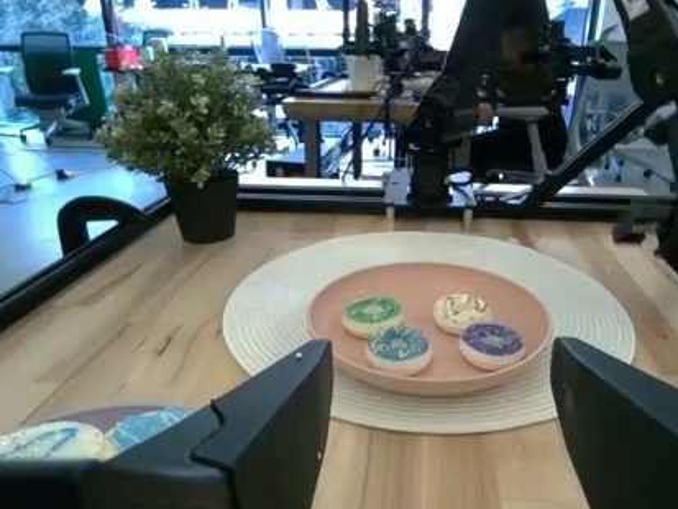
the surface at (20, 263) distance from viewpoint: 2666 millimetres.
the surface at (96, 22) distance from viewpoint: 4037 millimetres.
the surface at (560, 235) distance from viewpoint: 649 millimetres.
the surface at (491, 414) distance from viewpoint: 338 millimetres.
